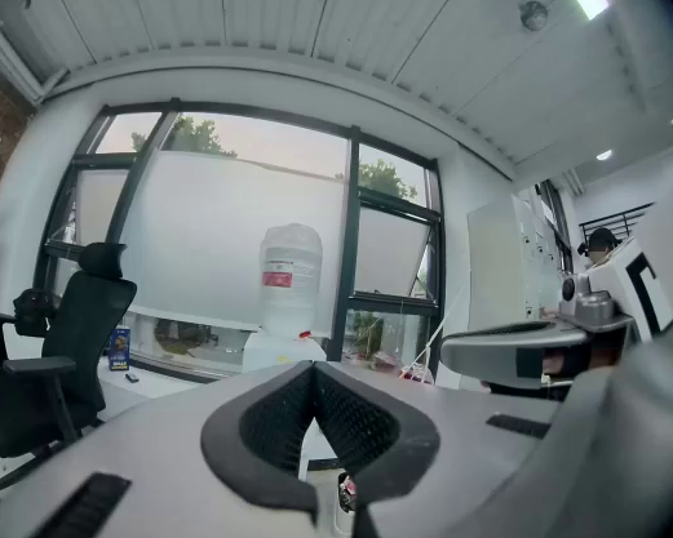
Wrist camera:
Give the depth of the spot at pixel (153,298) relative to the camera.
A. 981 millimetres B. 2040 millimetres
A.
Give the depth of the spot at pixel (476,298) relative to the camera.
A. 835 millimetres B. 535 millimetres C. 1302 millimetres D. 2031 millimetres
C.
Give the depth of the spot at pixel (178,105) relative to the camera.
A. 3635 millimetres B. 1980 millimetres C. 1078 millimetres
C.
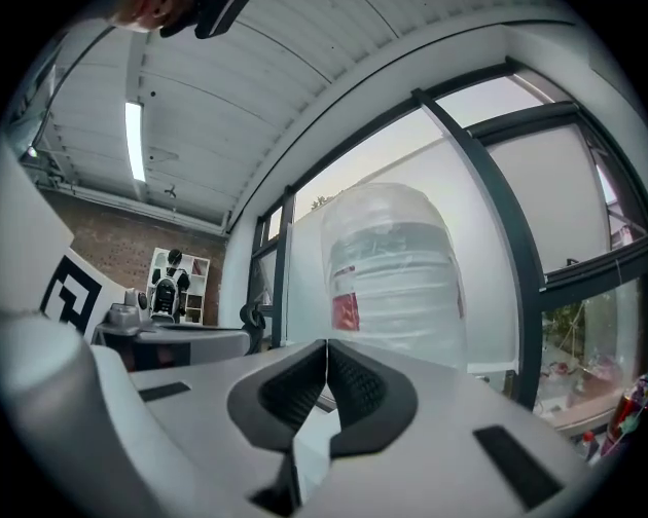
Give the depth of the white shelf seen at (195,286) relative to the camera.
A. 4422 millimetres B. 2351 millimetres
B.
Give the depth of the spot at pixel (225,269) relative to the camera.
A. 701 millimetres B. 2567 millimetres C. 366 millimetres D. 1341 millimetres
B.
Give the depth of the spot at pixel (297,188) relative to the camera.
A. 1817 millimetres B. 3328 millimetres
A.
